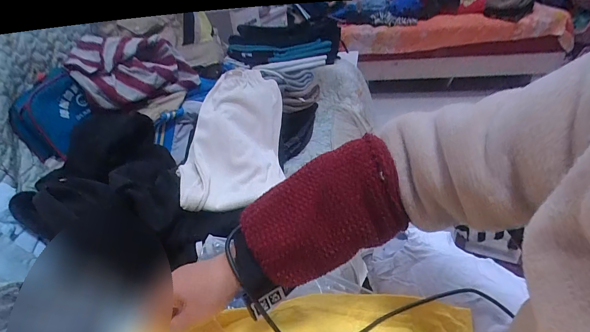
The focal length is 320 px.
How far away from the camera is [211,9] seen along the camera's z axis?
4.198ft

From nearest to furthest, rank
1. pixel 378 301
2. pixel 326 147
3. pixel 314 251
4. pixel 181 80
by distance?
1. pixel 314 251
2. pixel 378 301
3. pixel 181 80
4. pixel 326 147

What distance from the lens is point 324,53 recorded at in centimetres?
118.3

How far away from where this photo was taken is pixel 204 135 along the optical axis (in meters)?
0.643

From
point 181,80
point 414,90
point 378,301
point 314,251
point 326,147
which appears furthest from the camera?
point 414,90

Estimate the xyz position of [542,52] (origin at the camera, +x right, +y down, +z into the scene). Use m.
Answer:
(1.513, -0.692, 1.964)

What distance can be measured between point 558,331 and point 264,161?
54.5 centimetres

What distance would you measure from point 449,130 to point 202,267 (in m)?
0.280

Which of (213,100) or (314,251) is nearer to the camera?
(314,251)

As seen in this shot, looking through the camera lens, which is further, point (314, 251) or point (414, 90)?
point (414, 90)

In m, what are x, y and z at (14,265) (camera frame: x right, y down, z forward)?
(-0.433, 0.154, 0.496)

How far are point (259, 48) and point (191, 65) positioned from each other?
0.269 metres

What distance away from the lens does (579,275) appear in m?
0.155

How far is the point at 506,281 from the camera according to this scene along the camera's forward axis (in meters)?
0.452

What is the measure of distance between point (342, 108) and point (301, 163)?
1.197 feet

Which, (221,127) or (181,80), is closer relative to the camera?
(221,127)

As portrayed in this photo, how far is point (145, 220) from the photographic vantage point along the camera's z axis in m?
0.534

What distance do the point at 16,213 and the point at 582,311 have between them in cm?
74.6

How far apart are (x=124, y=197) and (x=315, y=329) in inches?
13.97

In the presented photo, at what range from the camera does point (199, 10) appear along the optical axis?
101.7 centimetres

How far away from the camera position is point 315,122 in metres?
1.147

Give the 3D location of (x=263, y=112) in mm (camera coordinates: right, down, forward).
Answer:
(-69, -117, 698)

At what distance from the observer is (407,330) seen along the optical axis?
41.8 centimetres
